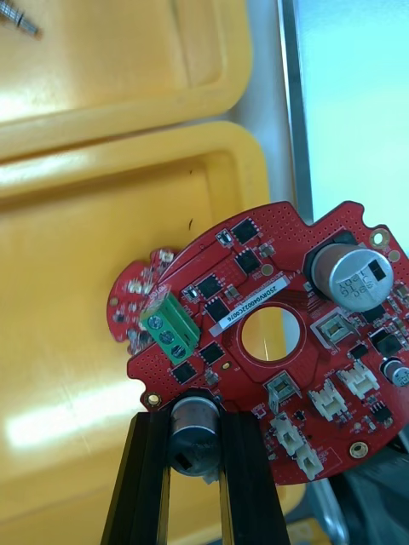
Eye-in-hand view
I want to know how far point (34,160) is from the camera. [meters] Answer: 0.162m from the camera.
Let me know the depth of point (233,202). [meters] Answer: 0.205m from the camera.
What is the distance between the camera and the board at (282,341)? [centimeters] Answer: The camera is 21.9cm from the board at (282,341).
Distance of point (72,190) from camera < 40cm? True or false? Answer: true
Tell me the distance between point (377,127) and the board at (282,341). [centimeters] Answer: Best guess: 18.3cm.
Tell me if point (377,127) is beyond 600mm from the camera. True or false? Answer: false
